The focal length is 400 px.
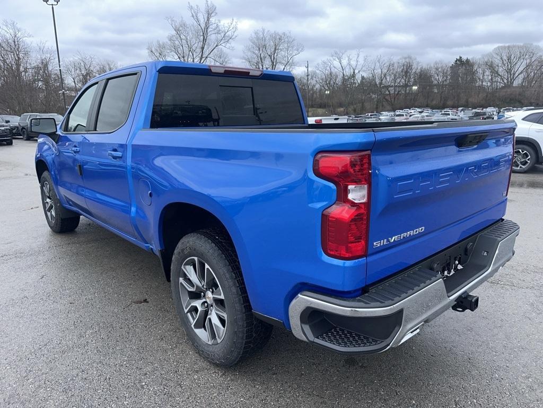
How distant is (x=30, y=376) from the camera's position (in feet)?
8.55

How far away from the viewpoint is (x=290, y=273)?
1998 mm

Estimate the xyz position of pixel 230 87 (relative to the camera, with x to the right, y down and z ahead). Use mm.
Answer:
(-385, -1085, 3725)

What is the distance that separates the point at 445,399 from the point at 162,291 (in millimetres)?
2587

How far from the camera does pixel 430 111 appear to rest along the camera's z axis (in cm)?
4966

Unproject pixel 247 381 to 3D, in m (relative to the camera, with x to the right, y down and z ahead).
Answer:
(-0.15, 1.13, 2.54)

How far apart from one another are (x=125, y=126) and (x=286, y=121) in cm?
169

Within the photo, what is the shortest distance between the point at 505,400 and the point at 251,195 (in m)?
1.92

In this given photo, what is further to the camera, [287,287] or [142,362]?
[142,362]

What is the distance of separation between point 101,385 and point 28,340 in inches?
37.3

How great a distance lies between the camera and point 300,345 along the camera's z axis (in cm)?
296

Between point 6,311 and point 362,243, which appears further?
point 6,311

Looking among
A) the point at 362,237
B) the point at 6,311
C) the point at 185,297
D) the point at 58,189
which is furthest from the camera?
the point at 58,189

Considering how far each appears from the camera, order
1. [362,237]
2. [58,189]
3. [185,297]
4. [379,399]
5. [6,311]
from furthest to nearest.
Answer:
[58,189], [6,311], [185,297], [379,399], [362,237]

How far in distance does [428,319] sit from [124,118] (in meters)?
2.81

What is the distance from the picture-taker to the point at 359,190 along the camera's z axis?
180cm

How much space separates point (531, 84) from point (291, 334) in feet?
291

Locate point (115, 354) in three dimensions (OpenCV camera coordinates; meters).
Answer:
(-1.11, 1.07, 2.83)

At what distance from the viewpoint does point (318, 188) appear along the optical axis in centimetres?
182

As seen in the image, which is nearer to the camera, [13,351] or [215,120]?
[13,351]

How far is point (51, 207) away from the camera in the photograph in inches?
223

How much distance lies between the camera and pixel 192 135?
2.55 meters

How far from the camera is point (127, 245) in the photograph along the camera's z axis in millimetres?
5211
